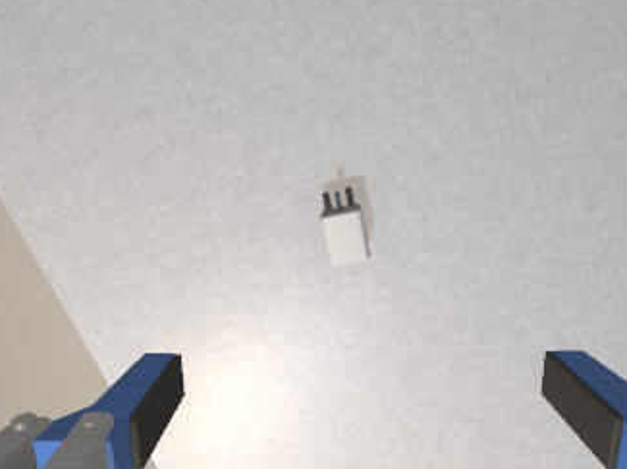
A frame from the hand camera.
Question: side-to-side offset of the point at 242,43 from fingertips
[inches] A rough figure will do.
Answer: 3 inches left

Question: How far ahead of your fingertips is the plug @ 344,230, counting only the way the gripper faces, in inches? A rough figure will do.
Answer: ~11 inches

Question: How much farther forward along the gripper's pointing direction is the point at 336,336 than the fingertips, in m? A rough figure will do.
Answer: ~0.33 metres

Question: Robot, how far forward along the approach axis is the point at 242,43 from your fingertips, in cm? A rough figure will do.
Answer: ~33 centimetres

